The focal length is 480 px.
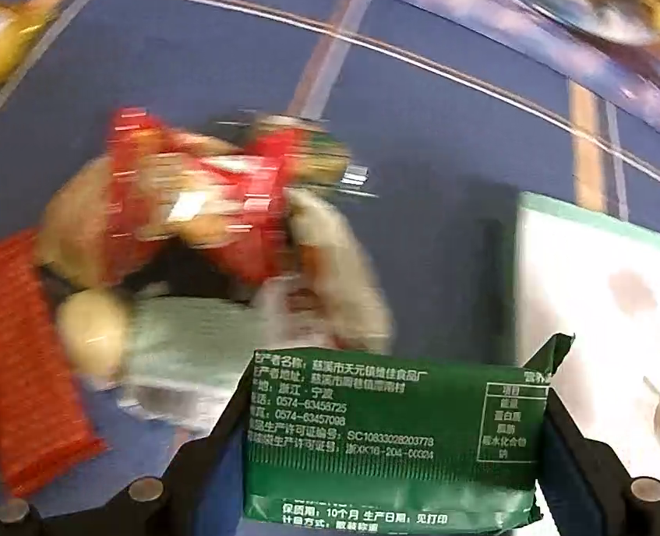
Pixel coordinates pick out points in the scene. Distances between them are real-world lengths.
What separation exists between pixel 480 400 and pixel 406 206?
0.186 meters

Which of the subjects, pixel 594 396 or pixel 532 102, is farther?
pixel 532 102

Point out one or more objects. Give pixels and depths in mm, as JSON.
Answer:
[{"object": "orange wafer pack", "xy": [16, 354], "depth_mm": 188}, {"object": "green snack packet", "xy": [394, 439], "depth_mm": 96}, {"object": "white tray", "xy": [628, 252], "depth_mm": 286}]

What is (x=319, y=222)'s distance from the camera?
0.195 meters

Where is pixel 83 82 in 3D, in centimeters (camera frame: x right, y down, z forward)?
(-15.9, -11.5, 25.8)

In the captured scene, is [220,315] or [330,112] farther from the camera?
[330,112]

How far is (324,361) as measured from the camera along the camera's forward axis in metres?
0.100

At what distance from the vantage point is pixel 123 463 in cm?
19.2

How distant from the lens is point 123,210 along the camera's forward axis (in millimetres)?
182

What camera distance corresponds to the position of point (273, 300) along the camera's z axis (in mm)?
190

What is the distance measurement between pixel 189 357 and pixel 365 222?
12.5cm

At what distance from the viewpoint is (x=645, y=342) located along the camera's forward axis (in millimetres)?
270

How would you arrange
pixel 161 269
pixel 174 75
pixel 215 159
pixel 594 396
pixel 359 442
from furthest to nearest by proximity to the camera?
pixel 174 75, pixel 594 396, pixel 161 269, pixel 215 159, pixel 359 442

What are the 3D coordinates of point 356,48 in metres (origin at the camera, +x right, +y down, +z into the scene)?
(0.015, -0.153, 0.311)

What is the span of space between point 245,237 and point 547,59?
12.42 inches

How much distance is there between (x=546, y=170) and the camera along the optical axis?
30.8 cm

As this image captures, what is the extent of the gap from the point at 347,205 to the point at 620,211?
0.214 meters

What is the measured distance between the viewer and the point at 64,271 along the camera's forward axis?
187mm
